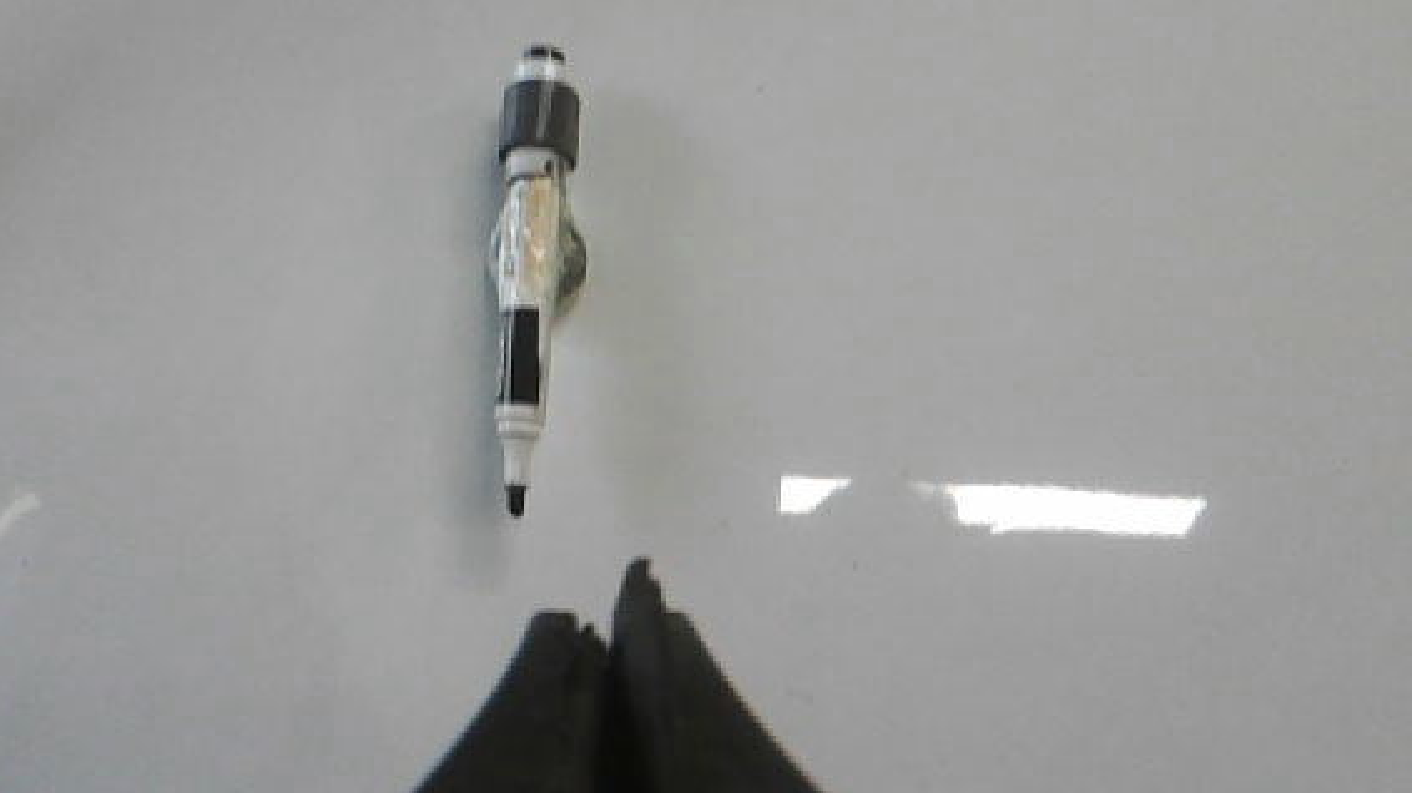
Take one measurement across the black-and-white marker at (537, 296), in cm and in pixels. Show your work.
Physical span ≈ 12.0 cm
Edges: (537, 46), (537, 442)
Span in the image = 442 - 46 = 396 px
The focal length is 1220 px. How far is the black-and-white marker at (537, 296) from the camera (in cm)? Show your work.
Depth = focal length * physical span / span in the image = 1220 * 12.0 / 396 = 37.0 cm
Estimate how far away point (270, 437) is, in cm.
37.8
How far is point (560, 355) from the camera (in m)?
0.38
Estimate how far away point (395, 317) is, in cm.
38.3
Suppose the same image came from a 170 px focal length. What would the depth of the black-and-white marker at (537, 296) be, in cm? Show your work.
Depth = focal length * physical span / span in the image = 170 * 12.0 / 396 = 5.2 cm
